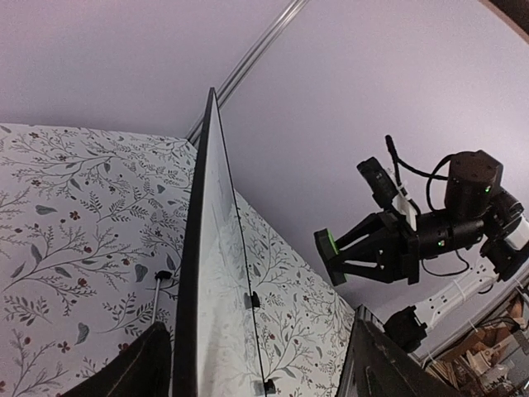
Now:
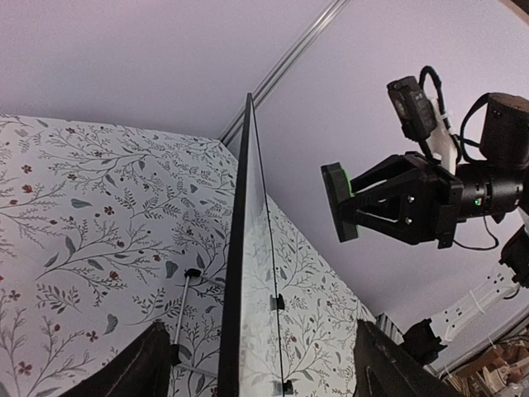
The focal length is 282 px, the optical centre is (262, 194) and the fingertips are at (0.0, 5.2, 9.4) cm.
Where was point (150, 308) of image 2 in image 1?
[122, 314]
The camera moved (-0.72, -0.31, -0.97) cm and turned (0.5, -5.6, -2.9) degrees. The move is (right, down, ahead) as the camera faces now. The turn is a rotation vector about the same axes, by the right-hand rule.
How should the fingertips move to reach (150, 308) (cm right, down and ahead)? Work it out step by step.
In image 1: (122, 314)
Lens distortion: too large to triangulate
Estimated depth ≈ 30.7 cm
Right of the camera ≈ -13.6 cm
Down from the camera ≈ 13.8 cm
Offset = (right, down, depth) - fingertips = (-13.6, 13.8, 30.7) - (0.0, 5.2, 9.4) = (-13.6, 8.6, 21.3) cm
Would closing now pinch that exact spot? no
